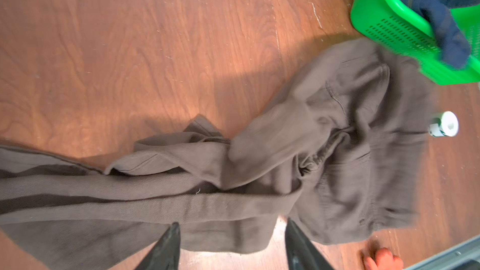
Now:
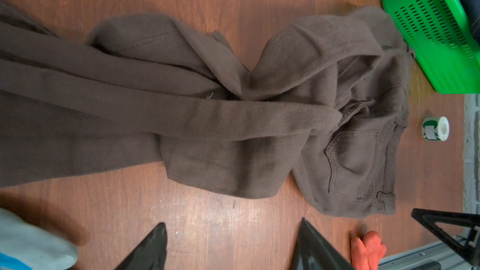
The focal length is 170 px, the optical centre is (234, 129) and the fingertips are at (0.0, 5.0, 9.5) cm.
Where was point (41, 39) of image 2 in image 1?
[78, 182]
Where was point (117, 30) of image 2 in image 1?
[124, 165]
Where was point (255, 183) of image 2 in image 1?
[246, 243]
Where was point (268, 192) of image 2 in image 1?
[258, 248]
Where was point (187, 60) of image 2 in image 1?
[174, 167]
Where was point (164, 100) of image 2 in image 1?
[165, 202]
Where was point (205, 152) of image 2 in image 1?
[204, 223]
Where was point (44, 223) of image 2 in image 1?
out of view
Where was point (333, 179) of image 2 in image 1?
[327, 215]
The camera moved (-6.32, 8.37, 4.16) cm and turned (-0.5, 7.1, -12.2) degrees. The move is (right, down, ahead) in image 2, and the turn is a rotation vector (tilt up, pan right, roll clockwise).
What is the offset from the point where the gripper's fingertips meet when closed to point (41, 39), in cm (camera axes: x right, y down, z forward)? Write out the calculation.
In image 1: (78, 182)
Lens distortion: small, but non-square pixels can throw off triangulation
Estimated depth: about 14.2 cm
Right of the camera: about -16.2 cm
Down from the camera: about -7.1 cm
From the fingertips = (right, down, depth) - fingertips = (-16.2, -7.1, 14.2) - (0.0, 5.0, 9.5) = (-16.2, -12.1, 4.7) cm
Is that point where the fingertips would close? no
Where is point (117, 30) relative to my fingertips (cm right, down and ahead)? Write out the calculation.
In image 1: (124, 165)
Lens distortion: small, but non-square pixels can throw off triangulation
Estimated depth: about 14.9 cm
Right of the camera: about -10.2 cm
Down from the camera: about -8.1 cm
From the fingertips = (right, down, depth) - fingertips = (-10.2, -8.1, 14.9) - (0.0, 5.0, 9.5) = (-10.2, -13.1, 5.4) cm
Is that point where the fingertips would close? no
